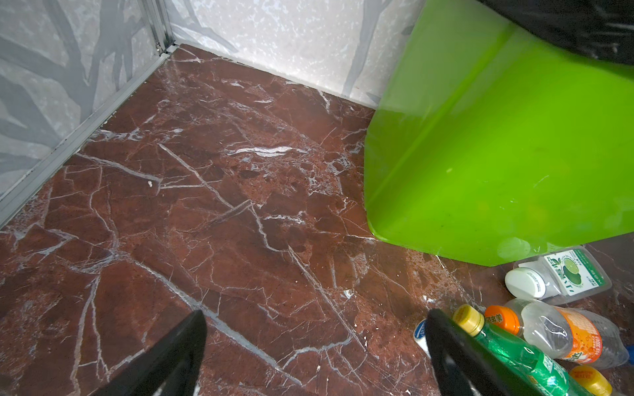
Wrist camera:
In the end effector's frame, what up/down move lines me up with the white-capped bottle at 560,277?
Move the gripper 14.6 cm down.

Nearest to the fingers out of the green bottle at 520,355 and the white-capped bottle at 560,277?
The answer is the green bottle.

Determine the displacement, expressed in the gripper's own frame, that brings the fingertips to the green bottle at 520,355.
You'd move 21.4 cm right, 15.3 cm down and 7.3 cm forward.

